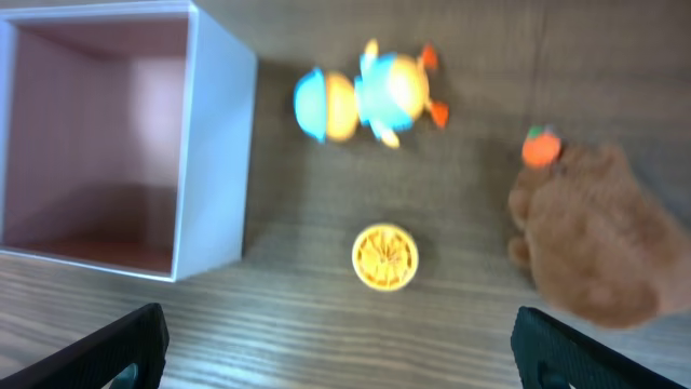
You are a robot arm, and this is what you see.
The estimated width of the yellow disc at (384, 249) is 50 mm.
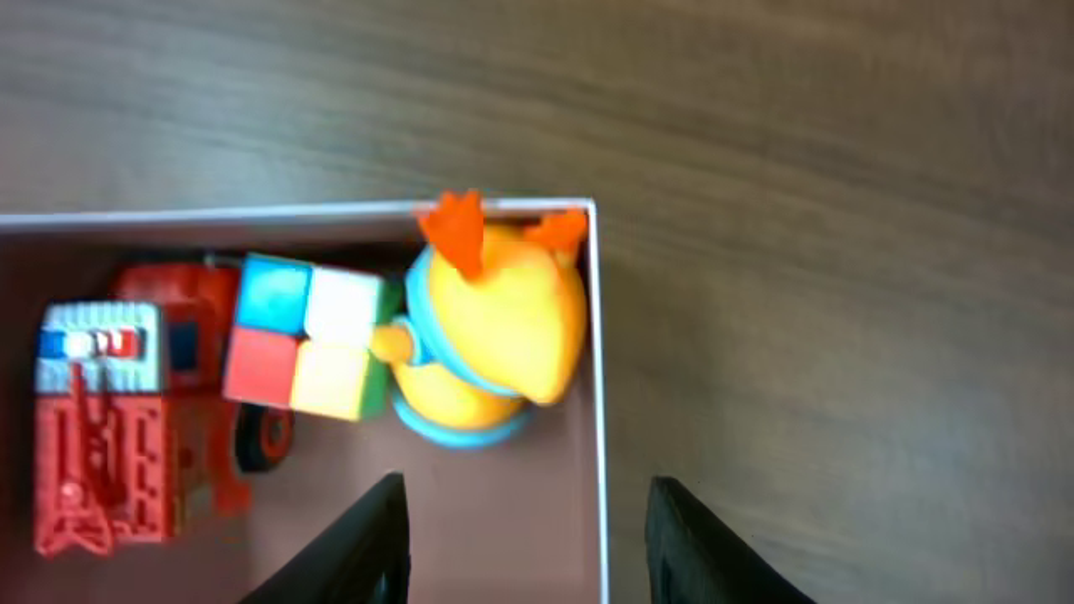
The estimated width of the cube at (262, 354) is 23 mm.
